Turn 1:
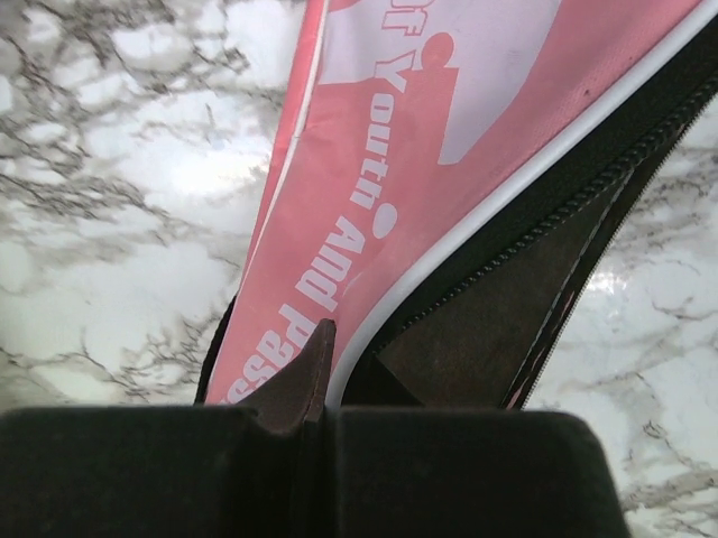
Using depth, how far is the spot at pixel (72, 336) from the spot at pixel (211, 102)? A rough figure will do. Going straight from the spot at pixel (72, 336) to the spot at pixel (211, 102) covers 16 centimeters.
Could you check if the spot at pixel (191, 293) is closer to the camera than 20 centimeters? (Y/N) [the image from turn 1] N
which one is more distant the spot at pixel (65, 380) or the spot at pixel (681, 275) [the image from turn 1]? Comparing the spot at pixel (65, 380) with the spot at pixel (681, 275), the object at greater depth is the spot at pixel (65, 380).
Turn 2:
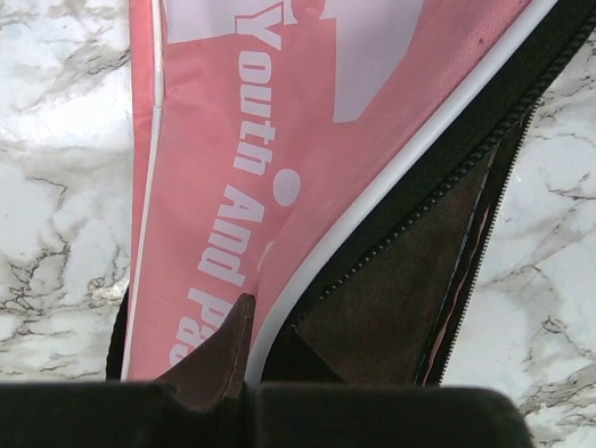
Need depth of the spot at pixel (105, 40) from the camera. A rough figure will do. The spot at pixel (105, 40) sits 18 centimeters from the camera.
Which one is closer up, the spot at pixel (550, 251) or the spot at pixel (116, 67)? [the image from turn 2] Looking at the spot at pixel (550, 251) and the spot at pixel (116, 67), what sits nearer the lens is the spot at pixel (116, 67).
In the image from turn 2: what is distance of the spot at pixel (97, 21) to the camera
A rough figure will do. The image puts the spot at pixel (97, 21) at a depth of 18 centimeters.
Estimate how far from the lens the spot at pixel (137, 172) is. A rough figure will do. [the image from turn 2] The distance between the lens and the spot at pixel (137, 172) is 19 centimeters.
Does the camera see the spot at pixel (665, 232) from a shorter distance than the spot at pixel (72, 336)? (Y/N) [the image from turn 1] Y
